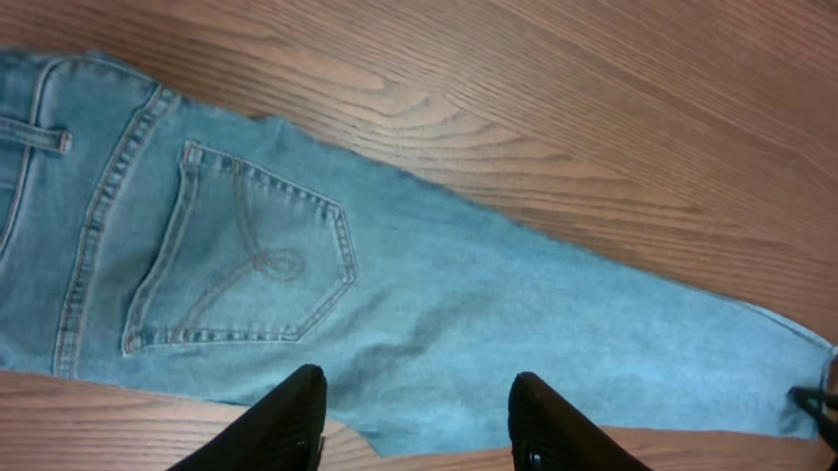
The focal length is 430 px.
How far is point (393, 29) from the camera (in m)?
0.323
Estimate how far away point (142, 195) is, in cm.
27.1
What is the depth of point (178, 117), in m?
0.275
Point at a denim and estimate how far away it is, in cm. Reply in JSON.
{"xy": [228, 254], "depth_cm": 29.5}
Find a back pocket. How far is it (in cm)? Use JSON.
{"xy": [252, 274], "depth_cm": 30.3}
